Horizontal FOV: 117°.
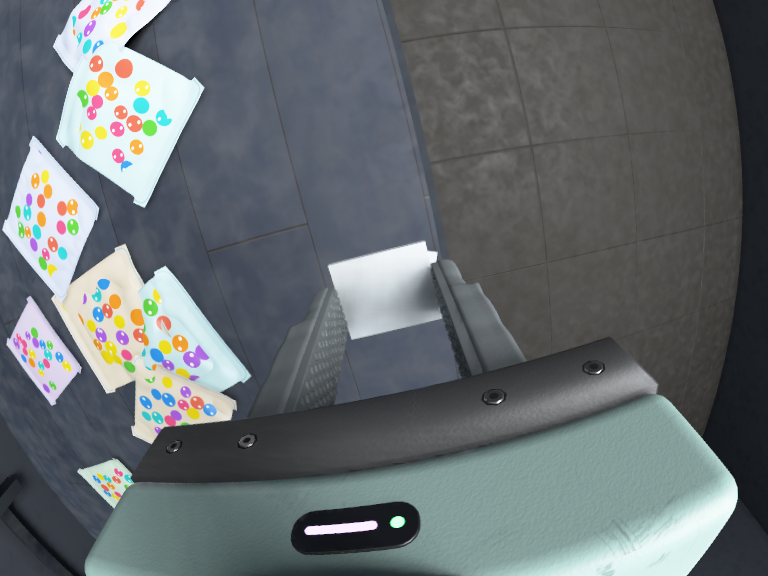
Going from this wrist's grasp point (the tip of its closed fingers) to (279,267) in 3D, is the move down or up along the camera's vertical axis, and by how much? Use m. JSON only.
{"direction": "up", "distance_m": 0.026}

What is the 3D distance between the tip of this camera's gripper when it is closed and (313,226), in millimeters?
212

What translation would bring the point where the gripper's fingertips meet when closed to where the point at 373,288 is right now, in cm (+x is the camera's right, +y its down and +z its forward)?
(-0.7, -0.4, -0.4)

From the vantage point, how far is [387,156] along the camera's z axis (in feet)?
1.15

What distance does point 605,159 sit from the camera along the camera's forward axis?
3.586 feet

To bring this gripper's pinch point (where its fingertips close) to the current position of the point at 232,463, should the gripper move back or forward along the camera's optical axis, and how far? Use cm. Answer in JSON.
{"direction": "back", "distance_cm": 12.1}

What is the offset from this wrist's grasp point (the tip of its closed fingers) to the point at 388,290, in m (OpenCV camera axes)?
(0.000, -0.003, -0.004)

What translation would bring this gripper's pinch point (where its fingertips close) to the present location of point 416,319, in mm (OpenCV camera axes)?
(14, 12, 2)

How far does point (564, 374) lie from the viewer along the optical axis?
0.07 meters

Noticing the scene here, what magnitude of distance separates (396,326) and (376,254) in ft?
0.13

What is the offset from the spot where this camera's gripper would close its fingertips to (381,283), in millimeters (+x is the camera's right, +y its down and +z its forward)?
(-3, -6, -5)

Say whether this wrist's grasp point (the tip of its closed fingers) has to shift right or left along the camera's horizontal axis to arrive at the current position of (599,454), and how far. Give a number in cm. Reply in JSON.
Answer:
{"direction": "right", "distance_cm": 2.9}

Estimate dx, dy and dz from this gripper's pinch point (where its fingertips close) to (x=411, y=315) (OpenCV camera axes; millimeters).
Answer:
(12, 10, 1)

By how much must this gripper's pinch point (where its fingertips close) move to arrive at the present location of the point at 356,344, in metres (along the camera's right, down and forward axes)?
(-0.033, 0.059, 0.233)

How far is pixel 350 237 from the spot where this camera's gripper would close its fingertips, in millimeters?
203

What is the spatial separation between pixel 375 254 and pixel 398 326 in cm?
3.9

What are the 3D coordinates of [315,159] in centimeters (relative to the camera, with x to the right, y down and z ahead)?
(-6.7, -12.6, 35.1)

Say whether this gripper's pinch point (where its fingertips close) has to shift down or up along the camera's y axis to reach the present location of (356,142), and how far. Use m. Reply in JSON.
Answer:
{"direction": "up", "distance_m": 0.145}

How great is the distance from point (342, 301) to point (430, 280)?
44 mm

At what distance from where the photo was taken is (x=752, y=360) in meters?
1.18
